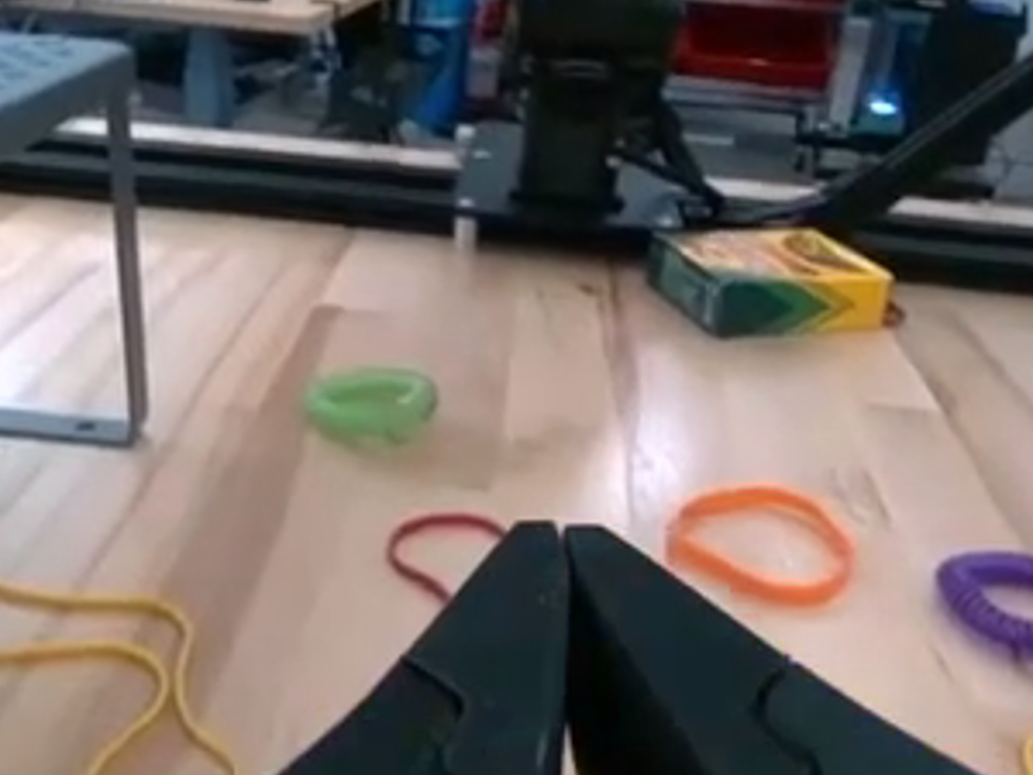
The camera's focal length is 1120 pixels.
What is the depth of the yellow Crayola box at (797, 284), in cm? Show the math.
Physical span ≈ 11.3 cm
Endpoints: (652, 284), (890, 284)
Span in the image = 890 − 652 = 238 px
Distance = focal length × physical span / span in the image = 1120 × 11.3 / 238 = 53.2 cm
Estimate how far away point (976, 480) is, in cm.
41.9
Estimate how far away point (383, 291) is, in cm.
54.6
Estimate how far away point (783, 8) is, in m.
3.767
